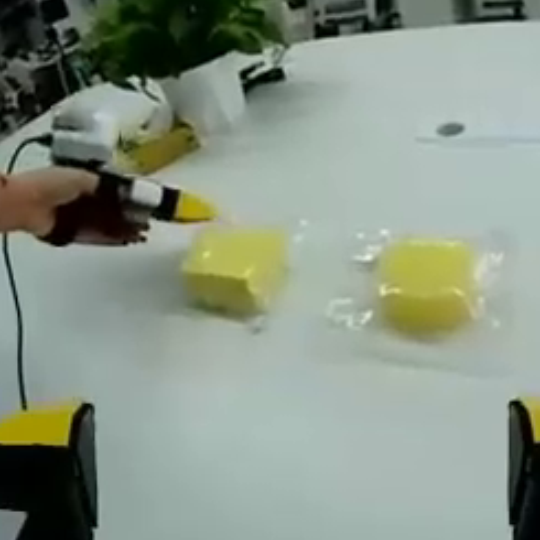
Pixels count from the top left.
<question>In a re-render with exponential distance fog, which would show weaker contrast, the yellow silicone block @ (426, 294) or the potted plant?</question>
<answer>the potted plant</answer>
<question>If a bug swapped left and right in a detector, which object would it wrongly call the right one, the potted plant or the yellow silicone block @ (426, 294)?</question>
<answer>the potted plant</answer>
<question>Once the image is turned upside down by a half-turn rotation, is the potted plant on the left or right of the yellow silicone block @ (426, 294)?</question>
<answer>right</answer>
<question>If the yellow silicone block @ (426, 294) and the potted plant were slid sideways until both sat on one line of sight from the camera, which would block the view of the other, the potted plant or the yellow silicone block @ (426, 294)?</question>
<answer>the yellow silicone block</answer>
